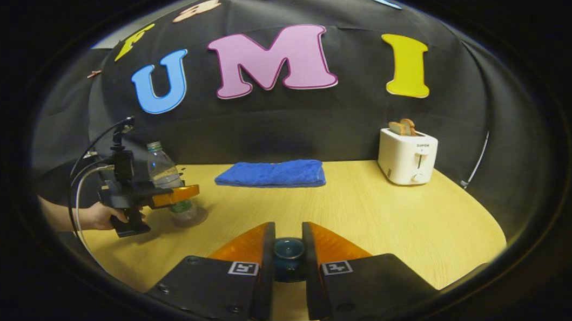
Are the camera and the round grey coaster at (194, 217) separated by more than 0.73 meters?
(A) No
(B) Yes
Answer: A
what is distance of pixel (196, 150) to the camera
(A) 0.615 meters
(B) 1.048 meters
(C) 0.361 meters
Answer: A
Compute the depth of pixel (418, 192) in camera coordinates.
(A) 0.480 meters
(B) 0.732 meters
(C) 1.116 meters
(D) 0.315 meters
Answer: D
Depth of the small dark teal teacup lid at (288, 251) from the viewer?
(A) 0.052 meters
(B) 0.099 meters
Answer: B
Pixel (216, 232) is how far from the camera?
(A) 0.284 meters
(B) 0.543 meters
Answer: A
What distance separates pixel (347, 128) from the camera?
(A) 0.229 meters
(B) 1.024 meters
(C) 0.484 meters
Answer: C
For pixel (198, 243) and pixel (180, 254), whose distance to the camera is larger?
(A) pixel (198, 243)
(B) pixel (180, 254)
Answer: A
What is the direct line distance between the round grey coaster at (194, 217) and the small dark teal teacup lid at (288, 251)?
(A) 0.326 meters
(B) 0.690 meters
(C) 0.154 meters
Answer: A
